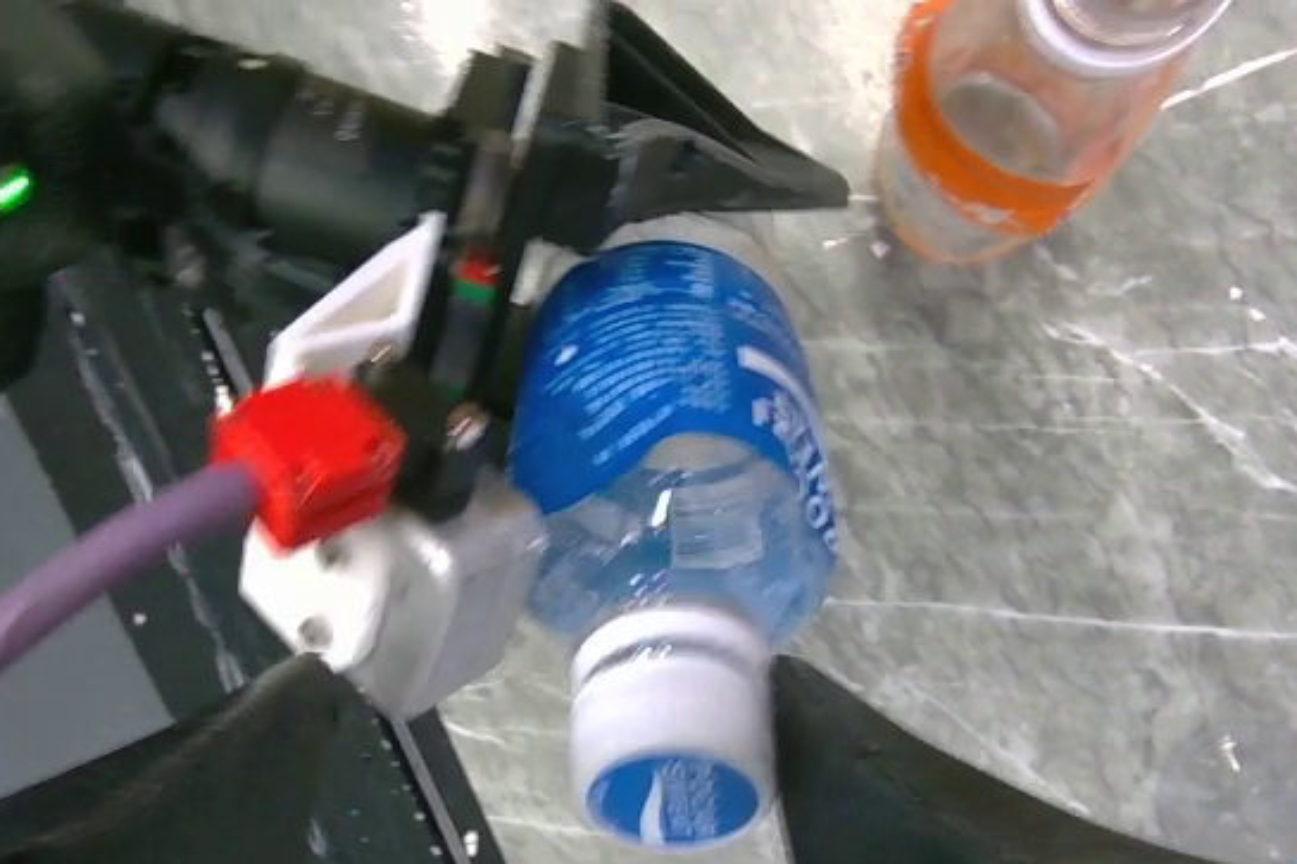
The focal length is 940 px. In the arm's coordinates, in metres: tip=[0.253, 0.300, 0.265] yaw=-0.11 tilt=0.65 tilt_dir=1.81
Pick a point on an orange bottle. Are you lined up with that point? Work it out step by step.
Orange bottle: at (1024, 94)
Where the gripper would land if lowered straight down: (568, 650)
Offset right in the image ≈ 0.069 m
Offset up in the image ≈ 0.092 m
Image right, in the arm's axes = (cos(yaw), sin(yaw)) = (cos(-0.11), sin(-0.11)) = (0.994, -0.110)
Image up, in the arm's axes = (-sin(yaw), cos(yaw)) = (0.110, 0.994)
Move = offset right × image right + offset up × image up = 0.069 × (0.994, -0.110) + 0.092 × (0.110, 0.994) = (0.079, 0.084) m
New position = tip + move = (0.253, 0.300) + (0.079, 0.084) = (0.332, 0.384) m
Length of the move = √(0.079² + 0.084²) = 0.115 m
Lined up (within 0.02 m)? 0.115 ≥ 0.02, so no
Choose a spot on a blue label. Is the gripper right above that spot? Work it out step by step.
Blue label: at (660, 800)
Where the gripper would land if lowered straight down: (568, 650)
Offset right in the image ≈ 0.021 m
Offset up in the image ≈ -0.011 m
Image right, in the arm's axes = (cos(yaw), sin(yaw)) = (cos(-0.11), sin(-0.11)) = (0.994, -0.110)
Image up, in the arm's axes = (-sin(yaw), cos(yaw)) = (0.110, 0.994)
Move = offset right × image right + offset up × image up = 0.021 × (0.994, -0.110) + (-0.011) × (0.110, 0.994) = (0.020, -0.013) m
New position = tip + move = (0.253, 0.300) + (0.020, -0.013) = (0.273, 0.287) m
Length of the move = √(0.020² + (-0.013)²) = 0.024 m
Lined up (within 0.02 m)? 0.024 ≥ 0.02, so no
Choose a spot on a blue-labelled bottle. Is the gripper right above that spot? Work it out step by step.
Blue-labelled bottle: at (669, 460)
Where the gripper would land if lowered straight down: (568, 650)
Offset right in the image ≈ 0.016 m
Offset up in the image ≈ 0.033 m
Image right, in the arm's axes = (cos(yaw), sin(yaw)) = (cos(-0.11), sin(-0.11)) = (0.994, -0.110)
Image up, in the arm's axes = (-sin(yaw), cos(yaw)) = (0.110, 0.994)
Move = offset right × image right + offset up × image up = 0.016 × (0.994, -0.110) + 0.033 × (0.110, 0.994) = (0.020, 0.031) m
New position = tip + move = (0.253, 0.300) + (0.020, 0.031) = (0.273, 0.331) m
Length of the move = √(0.020² + 0.031²) = 0.037 m
Lined up (within 0.02 m)? 0.037 ≥ 0.02, so no
